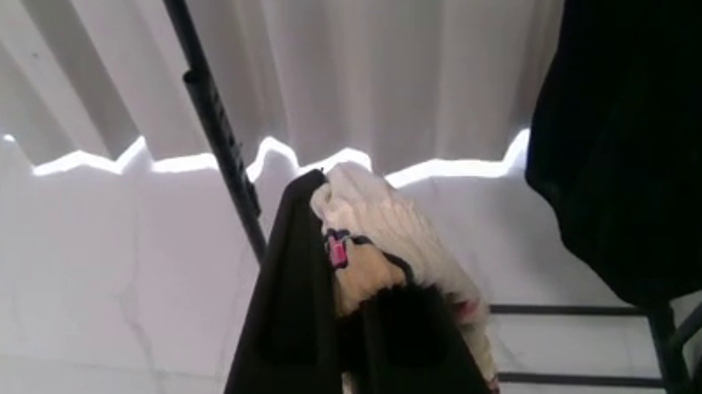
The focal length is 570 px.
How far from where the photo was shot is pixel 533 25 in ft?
3.632

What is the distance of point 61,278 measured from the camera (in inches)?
50.89

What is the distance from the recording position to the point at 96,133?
1.417 m

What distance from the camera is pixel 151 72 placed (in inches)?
50.09

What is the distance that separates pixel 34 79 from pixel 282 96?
2.001 feet

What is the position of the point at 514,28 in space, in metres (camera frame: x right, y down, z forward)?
(0.302, -0.316, 1.108)

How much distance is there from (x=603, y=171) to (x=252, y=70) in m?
0.782

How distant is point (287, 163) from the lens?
144.1 cm

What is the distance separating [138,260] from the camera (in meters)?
1.314

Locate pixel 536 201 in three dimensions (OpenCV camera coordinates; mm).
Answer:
(418, 10, 1348)

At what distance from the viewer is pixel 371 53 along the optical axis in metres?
1.178

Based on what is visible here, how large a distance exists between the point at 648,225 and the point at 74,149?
4.431 ft

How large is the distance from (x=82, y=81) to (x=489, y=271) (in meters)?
1.045

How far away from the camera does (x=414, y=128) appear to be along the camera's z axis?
1332 mm

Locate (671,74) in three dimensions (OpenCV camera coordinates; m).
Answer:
(0.320, -0.124, 0.612)

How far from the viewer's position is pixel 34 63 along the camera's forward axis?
1.260 m

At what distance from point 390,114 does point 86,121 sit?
30.44 inches

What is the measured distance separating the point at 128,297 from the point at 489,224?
84.4 centimetres
